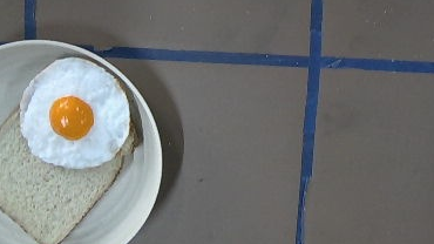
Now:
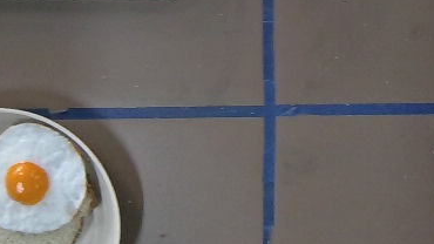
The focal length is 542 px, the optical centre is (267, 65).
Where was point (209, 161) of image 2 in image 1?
[250, 108]
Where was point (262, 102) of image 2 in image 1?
[307, 53]
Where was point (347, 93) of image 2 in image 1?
[393, 48]
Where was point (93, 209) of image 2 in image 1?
[134, 148]
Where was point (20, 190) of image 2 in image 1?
[64, 124]
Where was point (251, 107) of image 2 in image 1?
[296, 57]
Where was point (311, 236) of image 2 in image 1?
[346, 187]
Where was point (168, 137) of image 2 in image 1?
[211, 82]
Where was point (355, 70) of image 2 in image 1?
[403, 26]
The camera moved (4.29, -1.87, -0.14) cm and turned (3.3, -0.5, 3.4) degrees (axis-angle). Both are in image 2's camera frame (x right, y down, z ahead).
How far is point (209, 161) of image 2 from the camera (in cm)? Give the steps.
Same point in image 1: (250, 108)
Lens distortion: small
Corrected for the turn = (250, 108) rotated by (-3.3, 0.5, -3.4) degrees = (258, 140)
Shift in x = 258 - 209 = 49 px
Pixels from centre = 258 - 267 = -9 px
Depth = (focal length * move right - pixels from centre * move ahead) / shift = (542 * 4.29 - (-9) * (-0.14)) / 49 = (2325.18 - 1.26) / 49 = 2323.92 / 49 = 47.4 cm
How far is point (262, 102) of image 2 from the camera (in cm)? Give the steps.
Same point in image 1: (307, 53)
Lens distortion: small
Corrected for the turn = (307, 53) rotated by (-3.3, 0.5, -3.4) degrees = (312, 82)
Shift in x = 312 - 262 = 50 px
Pixels from centre = 312 - 267 = 45 px
Depth = (focal length * move right - pixels from centre * move ahead) / shift = (542 * 4.29 - 45 * (-0.14)) / 50 = (2325.18 - (-6.3)) / 50 = 2331.48 / 50 = 46.6 cm
